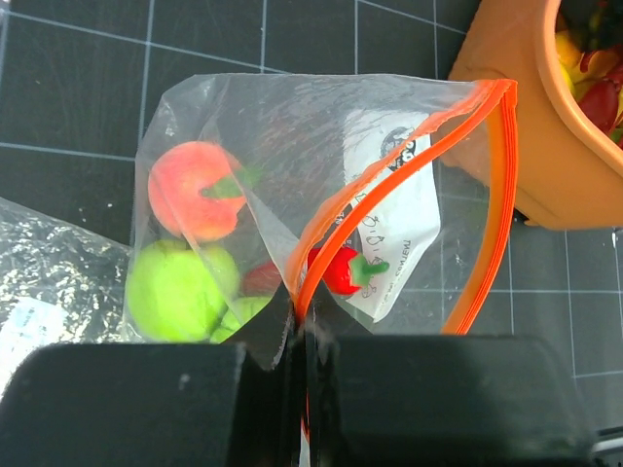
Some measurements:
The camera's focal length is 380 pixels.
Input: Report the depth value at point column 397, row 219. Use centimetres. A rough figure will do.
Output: 19 centimetres
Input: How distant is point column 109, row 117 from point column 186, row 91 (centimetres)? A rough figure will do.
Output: 7 centimetres
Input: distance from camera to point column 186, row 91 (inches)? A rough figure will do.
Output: 13 inches
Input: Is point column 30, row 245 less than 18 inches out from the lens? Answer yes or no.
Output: yes
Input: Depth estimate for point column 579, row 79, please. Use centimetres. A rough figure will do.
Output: 43 centimetres
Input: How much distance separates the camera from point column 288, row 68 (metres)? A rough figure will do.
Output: 0.38 metres
